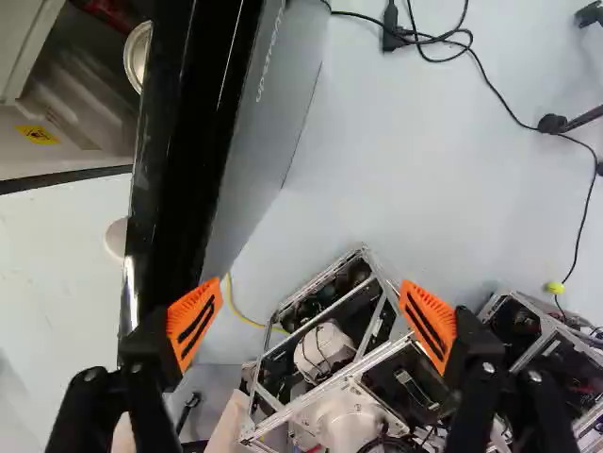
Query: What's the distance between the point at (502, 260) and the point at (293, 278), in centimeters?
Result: Roughly 98.4 cm in a straight line.
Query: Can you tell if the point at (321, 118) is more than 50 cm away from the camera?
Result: yes
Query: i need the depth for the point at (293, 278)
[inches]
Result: About 41.1 in from the camera.
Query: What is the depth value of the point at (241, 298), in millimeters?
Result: Close to 1078 mm.
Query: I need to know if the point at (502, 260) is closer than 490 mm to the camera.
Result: no
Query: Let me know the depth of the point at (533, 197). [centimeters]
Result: I'd estimate 94.9 cm.
